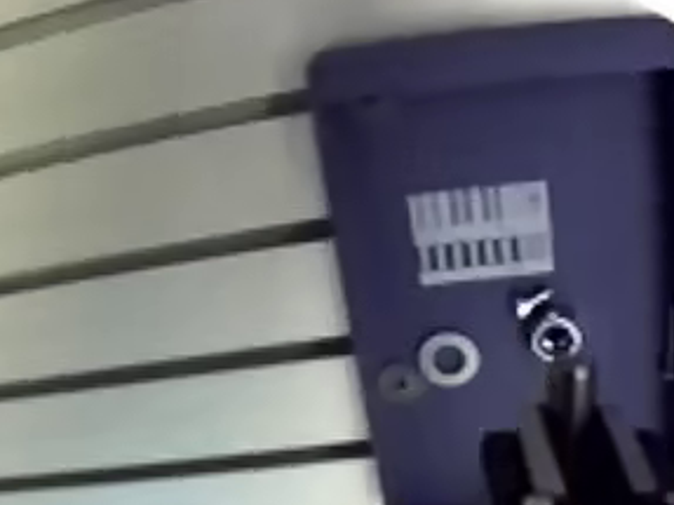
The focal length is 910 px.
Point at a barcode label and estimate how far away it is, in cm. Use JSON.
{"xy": [477, 231], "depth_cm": 32.9}
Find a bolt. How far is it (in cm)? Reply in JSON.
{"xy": [553, 332], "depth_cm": 34.3}
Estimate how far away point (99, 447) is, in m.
0.388
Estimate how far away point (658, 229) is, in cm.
32.6
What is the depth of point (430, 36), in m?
0.295
